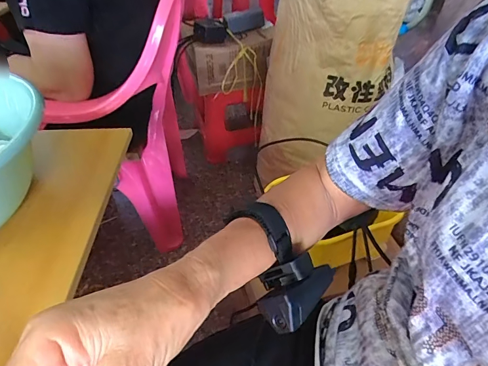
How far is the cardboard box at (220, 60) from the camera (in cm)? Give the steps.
Endpoints: (187, 57), (272, 40)
True size ~ 28.4 cm
Size in pixels = sqrt((272 - 187)**2 + (57 - 40)**2) = 87 px
Focal length ~ 360 px
Distance from the camera = focal length * true size / size in pixels = 360 * 28.4 / 87 = 117.5 cm
